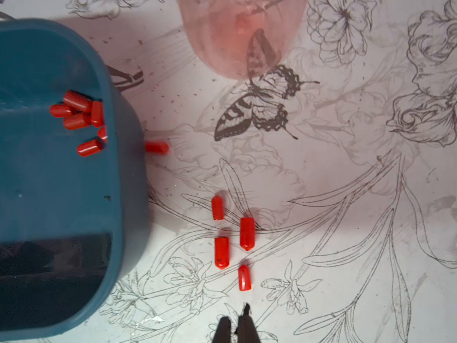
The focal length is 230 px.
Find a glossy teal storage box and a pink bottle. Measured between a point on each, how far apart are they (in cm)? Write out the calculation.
Glossy teal storage box: pixel (31, 217), depth ≈ 19.0 cm
Pink bottle: pixel (236, 31), depth ≈ 18.8 cm
Gap across the image ≈ 22.3 cm
Depth gap = 19.0 - 18.8 = 0.2 cm
Total distance = √(gap across the image² + depth gap²) = √(22.3² + 0.2²) = 22.3 cm
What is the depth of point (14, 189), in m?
0.192
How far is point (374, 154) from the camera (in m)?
0.180
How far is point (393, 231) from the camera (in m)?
0.178
